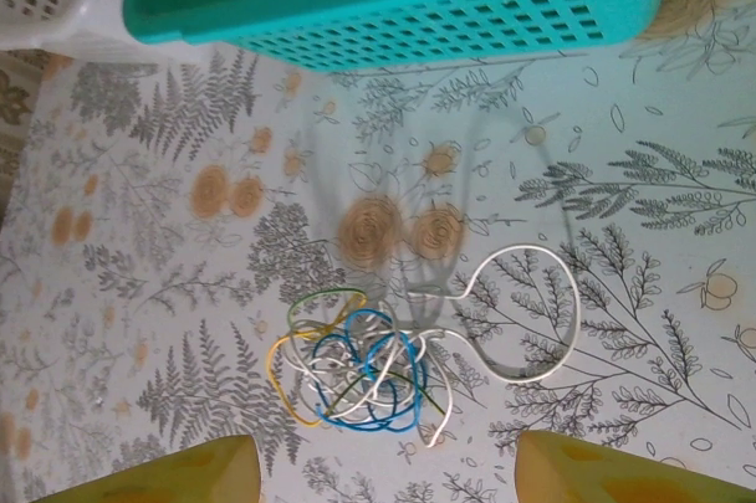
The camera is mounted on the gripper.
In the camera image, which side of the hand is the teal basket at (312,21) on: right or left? left
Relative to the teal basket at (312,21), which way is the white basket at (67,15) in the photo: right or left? left
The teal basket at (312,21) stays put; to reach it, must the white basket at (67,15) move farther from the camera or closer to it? closer
